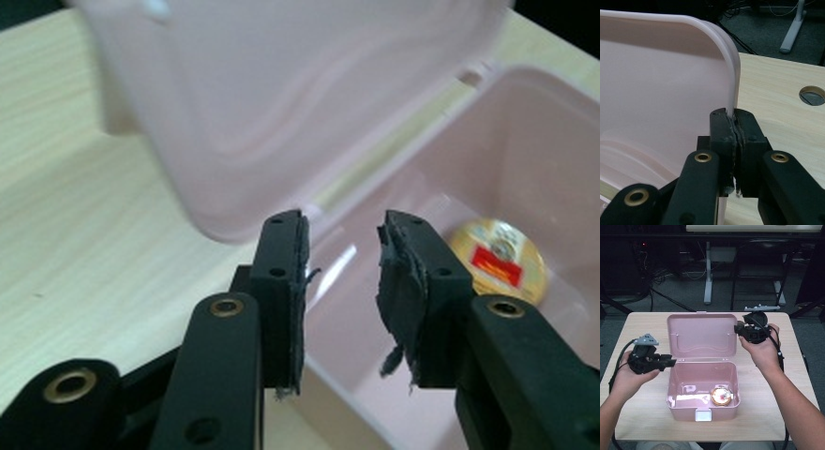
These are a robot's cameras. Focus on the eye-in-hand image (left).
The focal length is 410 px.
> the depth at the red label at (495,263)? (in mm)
It's 276 mm away.
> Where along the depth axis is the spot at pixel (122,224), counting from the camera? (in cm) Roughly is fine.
Approximately 30 cm.
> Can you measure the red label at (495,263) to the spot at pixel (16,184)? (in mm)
I'd say 351 mm.
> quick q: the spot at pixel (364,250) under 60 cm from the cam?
Yep.
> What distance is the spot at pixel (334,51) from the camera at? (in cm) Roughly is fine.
Estimated at 18 cm.
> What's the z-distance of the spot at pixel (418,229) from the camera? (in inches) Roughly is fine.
4 in, roughly.
